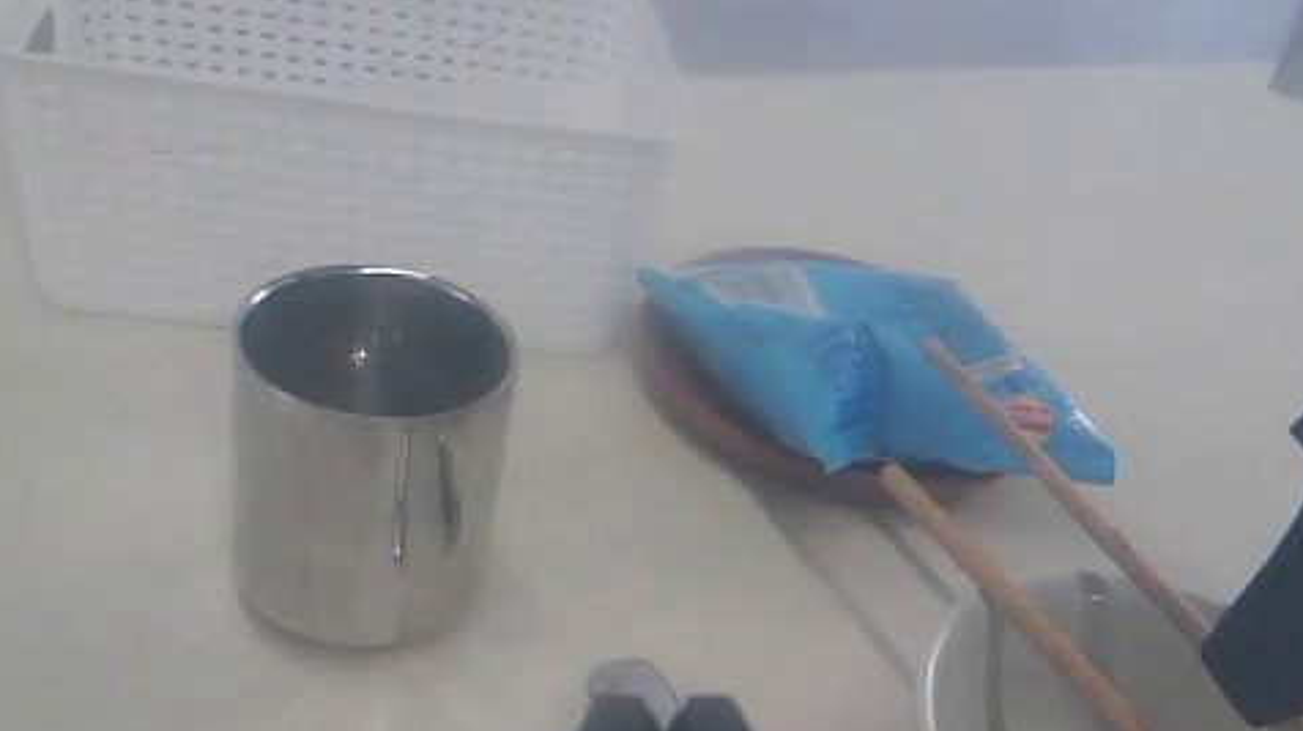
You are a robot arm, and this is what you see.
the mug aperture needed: 6.3 cm
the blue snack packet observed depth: 42.7 cm
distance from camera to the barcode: 46.8 cm
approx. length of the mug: 9.8 cm
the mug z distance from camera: 36.3 cm
